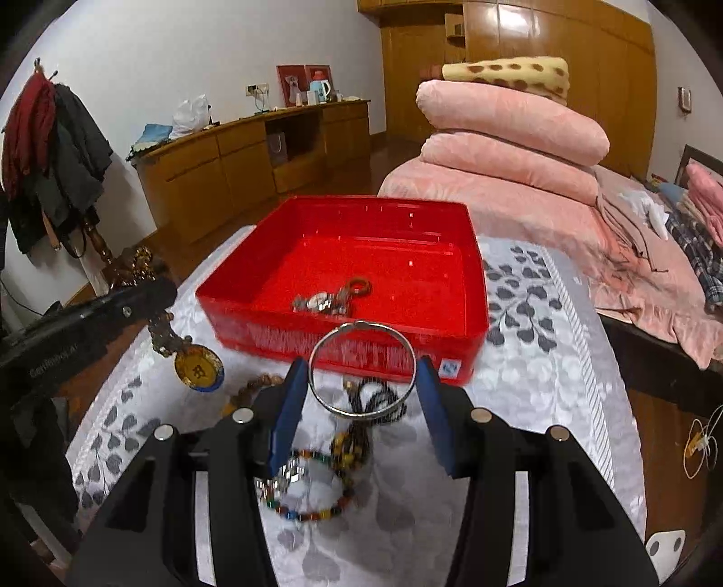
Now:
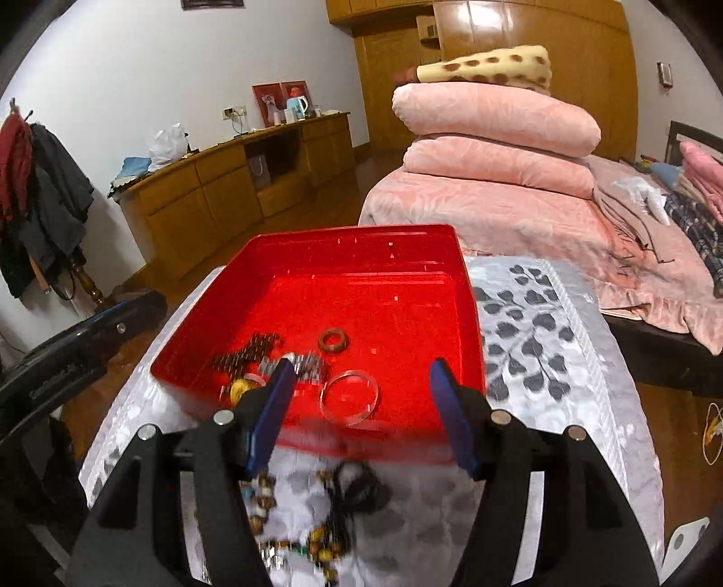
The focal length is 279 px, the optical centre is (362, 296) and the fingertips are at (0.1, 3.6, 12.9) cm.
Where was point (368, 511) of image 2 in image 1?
[385, 423]
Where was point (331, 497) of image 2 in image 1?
[353, 409]
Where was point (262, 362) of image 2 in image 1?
[295, 299]
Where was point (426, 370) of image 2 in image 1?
[436, 318]
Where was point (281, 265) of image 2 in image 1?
[312, 224]
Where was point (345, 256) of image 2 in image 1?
[370, 222]
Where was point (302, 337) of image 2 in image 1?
[332, 281]
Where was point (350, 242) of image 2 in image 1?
[376, 210]
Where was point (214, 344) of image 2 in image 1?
[250, 281]
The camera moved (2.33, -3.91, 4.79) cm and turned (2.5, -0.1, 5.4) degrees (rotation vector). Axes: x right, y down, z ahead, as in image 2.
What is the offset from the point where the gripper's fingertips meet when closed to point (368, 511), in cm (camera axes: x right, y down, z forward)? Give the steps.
In image 1: (385, 423)
Lens distortion: too large to triangulate
Estimated depth ≈ 14.3 cm
Right of the camera ≈ 0.4 cm
Down from the camera ≈ 14.2 cm
From the fingertips = (right, down, depth) - fingertips = (0.4, 14.2, 14.3) - (0.1, 3.6, 12.9) = (0.3, 10.6, 1.4) cm
Between the fingers? no
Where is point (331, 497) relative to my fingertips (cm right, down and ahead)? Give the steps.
In image 1: (353, 409)
Lens distortion: too large to triangulate
Estimated depth ≈ 14.8 cm
Right of the camera ≈ -2.1 cm
Down from the camera ≈ 13.3 cm
From the fingertips = (right, down, depth) - fingertips = (-2.1, 13.3, 14.8) - (0.1, 3.6, 12.9) = (-2.2, 9.7, 1.9) cm
Between the fingers? no
